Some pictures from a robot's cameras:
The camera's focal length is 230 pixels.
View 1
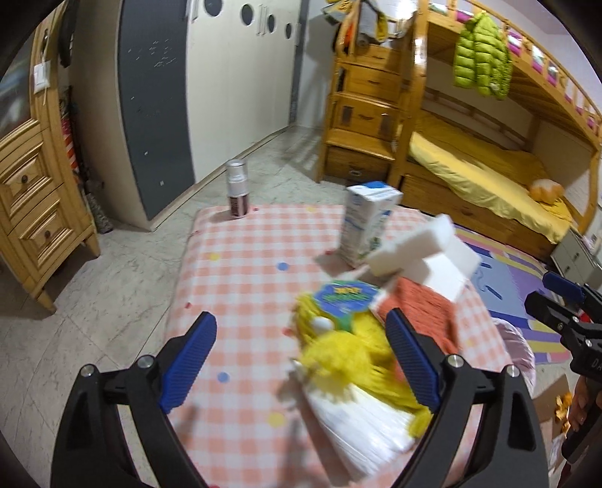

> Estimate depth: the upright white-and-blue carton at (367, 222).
0.267 m.
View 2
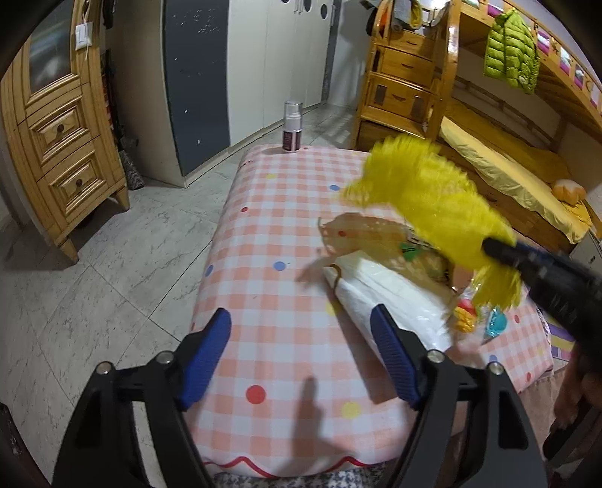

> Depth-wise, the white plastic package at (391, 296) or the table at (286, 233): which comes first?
The white plastic package.
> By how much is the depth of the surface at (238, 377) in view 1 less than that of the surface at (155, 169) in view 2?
0.781 m.
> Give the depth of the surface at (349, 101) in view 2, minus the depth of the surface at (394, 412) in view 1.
2.119 m.
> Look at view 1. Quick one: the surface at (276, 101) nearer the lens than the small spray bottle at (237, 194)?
No.
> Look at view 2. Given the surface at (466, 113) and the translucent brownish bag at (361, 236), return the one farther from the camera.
The surface at (466, 113).
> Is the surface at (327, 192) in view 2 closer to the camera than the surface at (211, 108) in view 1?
Yes.
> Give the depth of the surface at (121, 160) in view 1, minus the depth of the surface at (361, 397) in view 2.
0.539 m.
